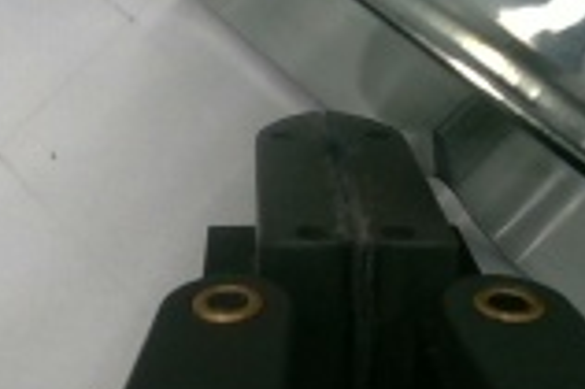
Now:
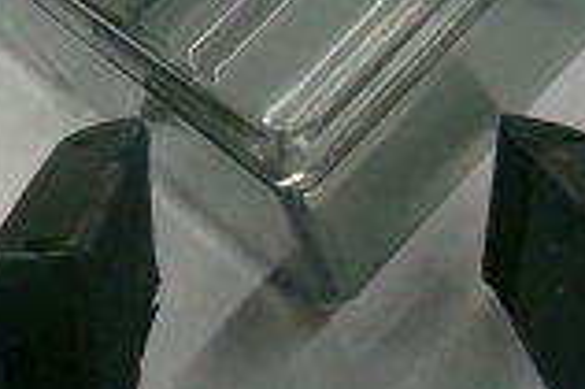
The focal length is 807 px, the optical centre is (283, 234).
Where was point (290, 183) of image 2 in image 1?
moved
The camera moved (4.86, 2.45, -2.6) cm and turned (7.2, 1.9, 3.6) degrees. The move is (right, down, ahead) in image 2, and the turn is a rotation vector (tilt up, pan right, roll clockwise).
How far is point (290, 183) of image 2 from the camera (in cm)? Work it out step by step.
Match in image 1: it moved, so can't triangulate
Estimated depth ~ 7.2 cm
